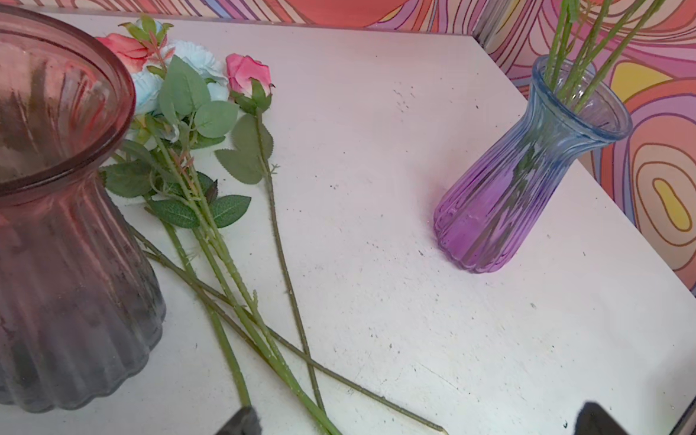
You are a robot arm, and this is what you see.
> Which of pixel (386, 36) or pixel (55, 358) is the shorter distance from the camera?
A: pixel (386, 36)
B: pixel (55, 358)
B
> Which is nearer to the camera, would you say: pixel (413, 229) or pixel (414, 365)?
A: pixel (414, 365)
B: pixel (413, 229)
A
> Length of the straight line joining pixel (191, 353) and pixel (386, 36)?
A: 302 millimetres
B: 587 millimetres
B
